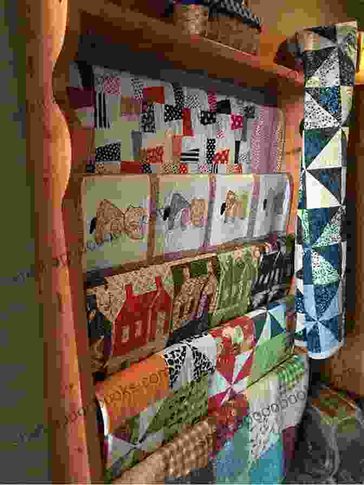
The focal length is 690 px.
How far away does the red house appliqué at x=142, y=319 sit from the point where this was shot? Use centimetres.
~246 centimetres
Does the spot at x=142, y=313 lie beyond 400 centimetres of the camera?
No
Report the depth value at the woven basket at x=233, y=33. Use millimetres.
~2602 millimetres
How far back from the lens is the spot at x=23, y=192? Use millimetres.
~2288 millimetres
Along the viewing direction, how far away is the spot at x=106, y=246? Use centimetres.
~241 centimetres
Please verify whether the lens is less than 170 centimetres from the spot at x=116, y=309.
No
